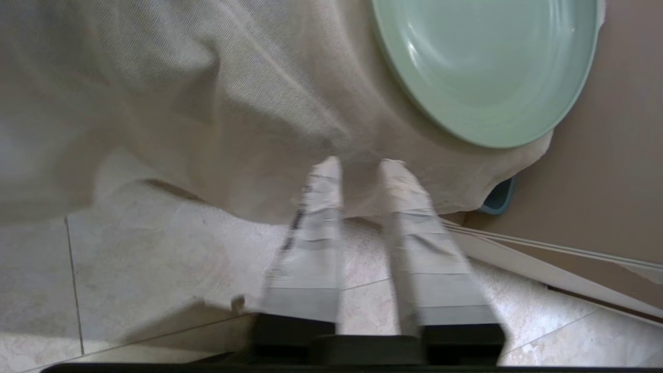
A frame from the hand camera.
The camera depth at the spot at pixel (91, 246) is 52.8 cm.
The distance between the lens and the spot at pixel (83, 301) is 52.5 cm.
Compared with the spot at pixel (417, 169), the spot at pixel (359, 228) is farther from the lens by 51.6 cm.
From the lens, the spot at pixel (234, 247) is about 63.3 cm away.
From the viewpoint of this photo, the spot at pixel (121, 195) is 54.5 cm away.
Looking through the camera, the spot at pixel (140, 263) is about 56.2 cm away.
